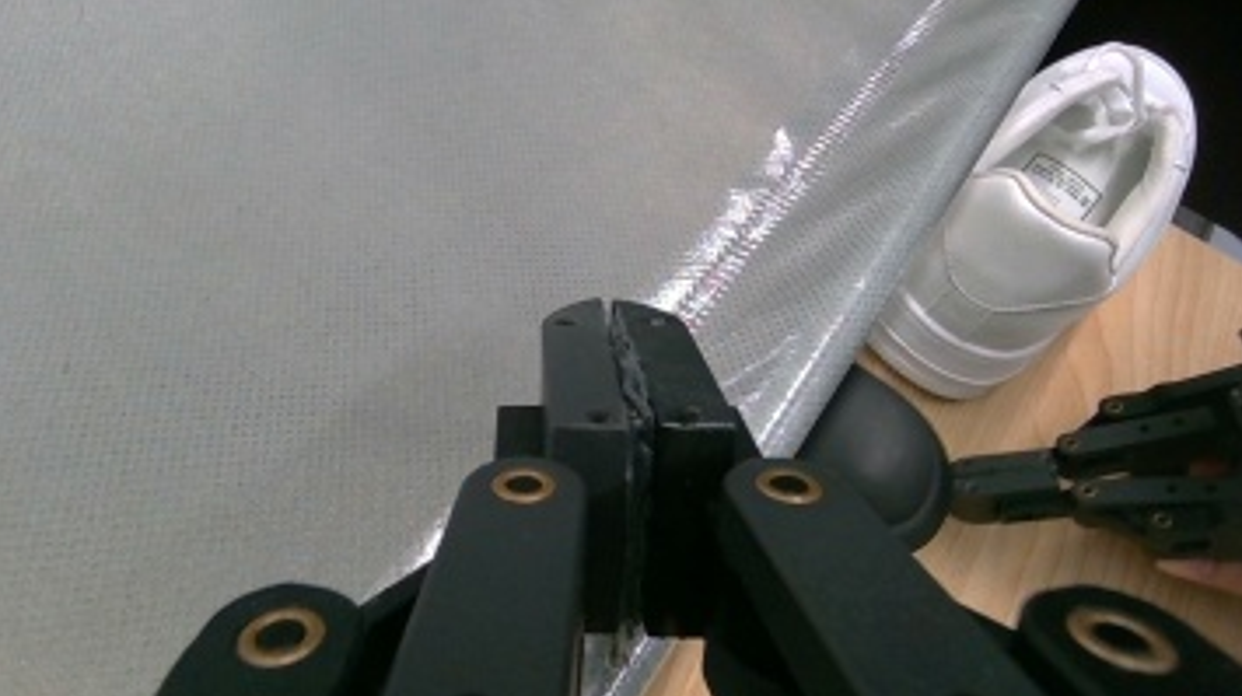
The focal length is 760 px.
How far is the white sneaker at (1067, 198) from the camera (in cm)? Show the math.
Real size ≈ 18.4 cm
Edges: (944, 392), (1157, 59)
Size in pixels = √((1157 - 944)² + (392 - 59)²) = 395 px
Depth = focal length · real size / size in pixels = 760 · 18.4 / 395 = 35.4 cm
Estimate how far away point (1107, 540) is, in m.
0.333
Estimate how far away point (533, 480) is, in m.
0.078
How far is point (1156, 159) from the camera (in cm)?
32.6
